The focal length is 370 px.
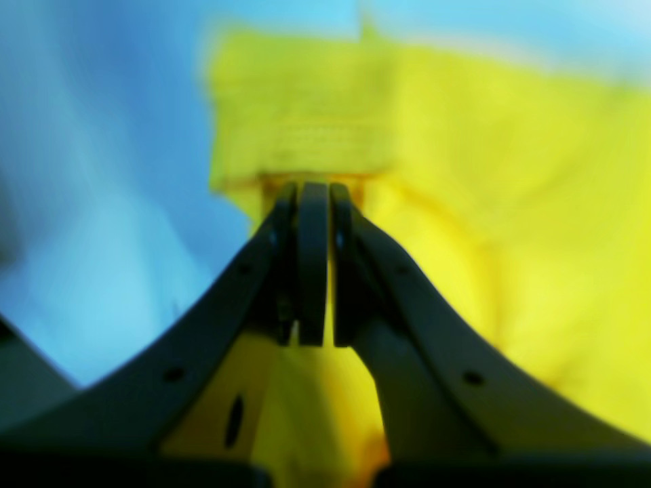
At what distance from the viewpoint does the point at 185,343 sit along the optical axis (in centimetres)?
6.4

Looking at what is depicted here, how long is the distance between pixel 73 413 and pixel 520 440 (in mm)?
59

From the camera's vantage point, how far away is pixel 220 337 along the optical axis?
6.4 centimetres

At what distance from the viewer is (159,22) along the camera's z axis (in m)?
0.19

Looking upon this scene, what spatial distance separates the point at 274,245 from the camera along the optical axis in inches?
3.63

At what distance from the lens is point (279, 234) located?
0.10 meters

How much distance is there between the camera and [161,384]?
2.16 inches

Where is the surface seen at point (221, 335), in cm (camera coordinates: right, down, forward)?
(-1.8, 1.6, 6.5)

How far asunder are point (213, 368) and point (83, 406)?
0.70 inches

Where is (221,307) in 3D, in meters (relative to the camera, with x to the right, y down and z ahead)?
(-0.020, 0.012, 0.073)

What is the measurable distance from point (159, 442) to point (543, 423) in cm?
5.0

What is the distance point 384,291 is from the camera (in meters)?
0.08

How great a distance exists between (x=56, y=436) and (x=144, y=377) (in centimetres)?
1.3

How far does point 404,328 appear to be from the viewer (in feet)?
0.23

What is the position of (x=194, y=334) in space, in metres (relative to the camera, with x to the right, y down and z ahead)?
(-0.023, 0.016, 0.066)

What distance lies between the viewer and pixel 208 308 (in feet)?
0.24
